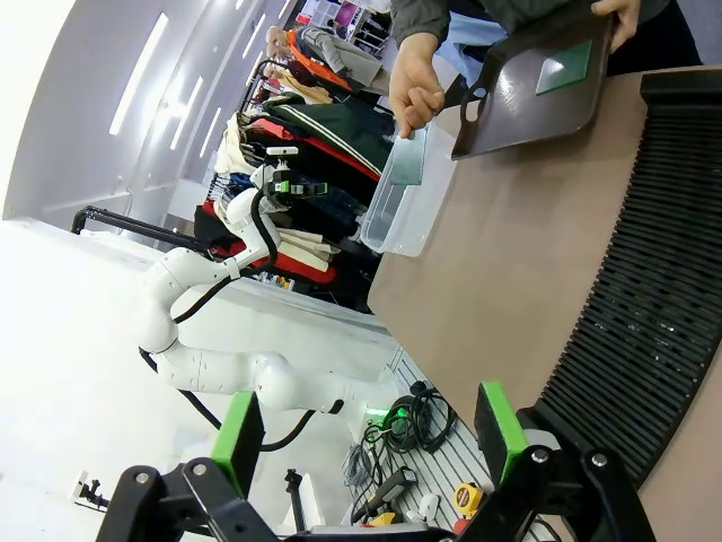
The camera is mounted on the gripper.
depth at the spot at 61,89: 1686 mm
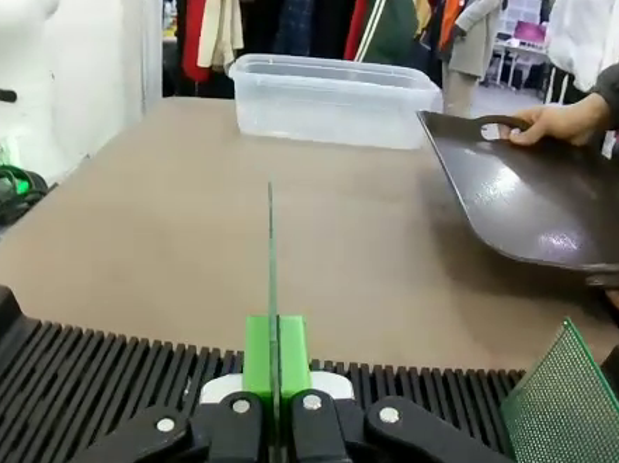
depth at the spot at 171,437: 105 mm
